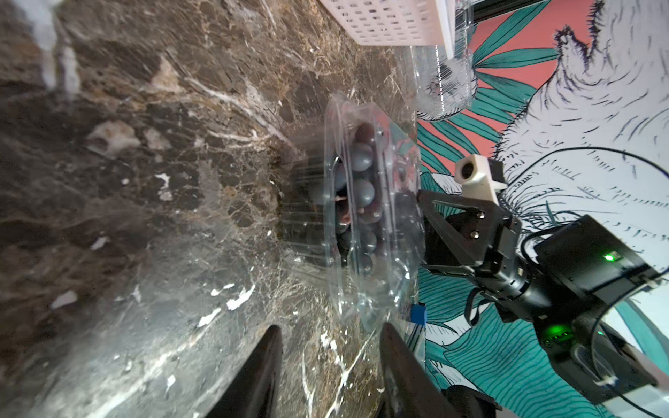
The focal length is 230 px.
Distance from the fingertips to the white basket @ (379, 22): 25.2cm.
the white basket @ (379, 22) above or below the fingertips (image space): Above.
